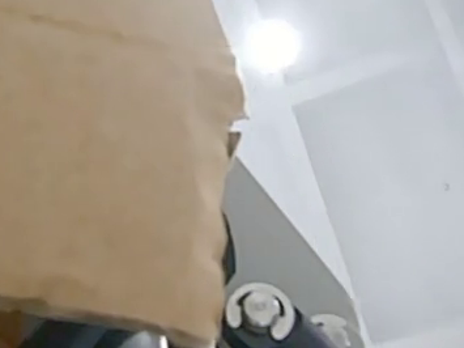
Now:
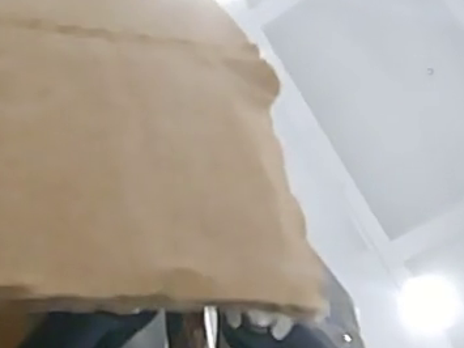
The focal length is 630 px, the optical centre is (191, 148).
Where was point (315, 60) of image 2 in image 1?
[338, 150]
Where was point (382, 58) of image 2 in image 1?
[403, 163]
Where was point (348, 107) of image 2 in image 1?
[360, 204]
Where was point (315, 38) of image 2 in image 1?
[343, 129]
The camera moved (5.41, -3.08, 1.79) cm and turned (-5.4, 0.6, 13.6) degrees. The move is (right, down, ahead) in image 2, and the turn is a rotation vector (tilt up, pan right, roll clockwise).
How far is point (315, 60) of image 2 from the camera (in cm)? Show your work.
Same point in image 1: (338, 150)
Lens distortion: small
Without the rotation = (338, 150) rotated by (5.4, -0.6, -13.6) degrees = (321, 57)
Disparity in x = 321 - 315 = 6 px, too small to triangulate
Depth ≈ 560.5 cm
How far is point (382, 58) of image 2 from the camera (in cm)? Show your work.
Same point in image 1: (403, 163)
Lens distortion: small
Without the rotation = (403, 163) rotated by (5.4, -0.6, -13.6) degrees = (388, 54)
Disparity in x = 388 - 382 = 6 px, too small to triangulate
Depth ≈ 542.8 cm
